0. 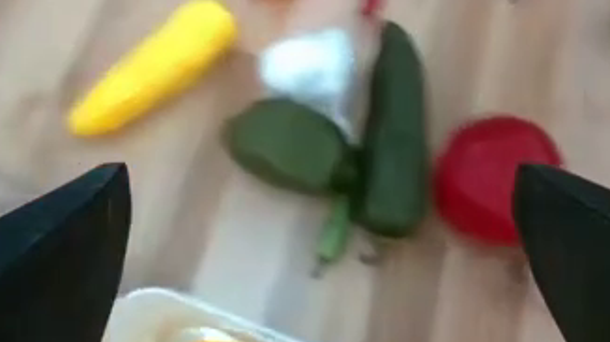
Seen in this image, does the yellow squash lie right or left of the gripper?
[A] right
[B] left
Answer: B
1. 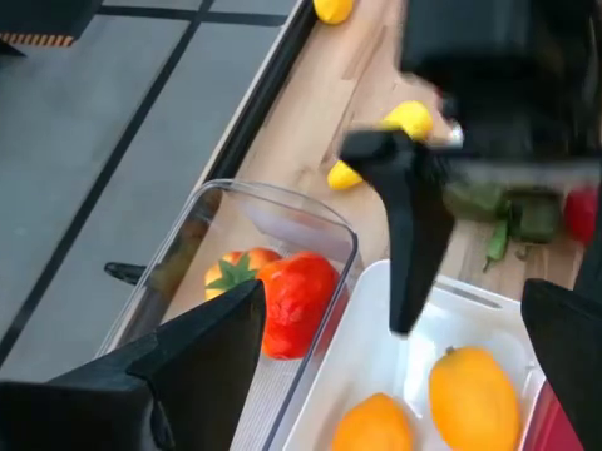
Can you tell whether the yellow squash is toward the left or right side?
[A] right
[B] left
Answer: A
